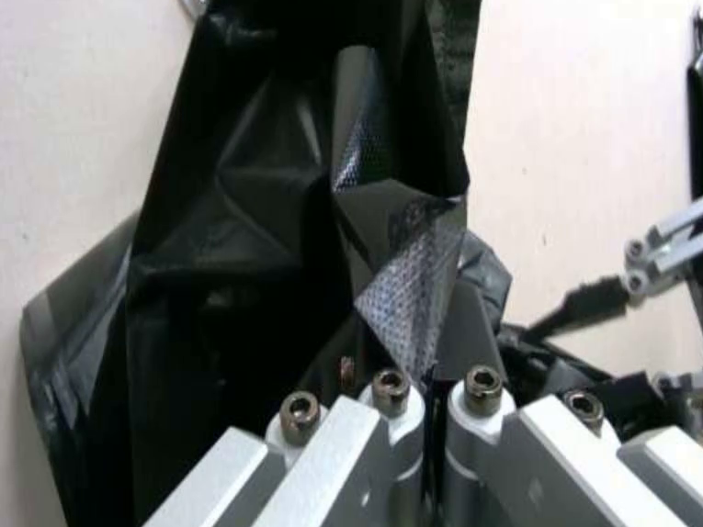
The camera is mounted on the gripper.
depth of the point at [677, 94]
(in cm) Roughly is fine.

104

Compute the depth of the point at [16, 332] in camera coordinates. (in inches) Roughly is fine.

9

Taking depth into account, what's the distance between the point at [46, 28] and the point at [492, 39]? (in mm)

433

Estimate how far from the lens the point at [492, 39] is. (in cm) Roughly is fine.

51

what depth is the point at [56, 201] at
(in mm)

230

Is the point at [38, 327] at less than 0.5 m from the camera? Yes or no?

yes

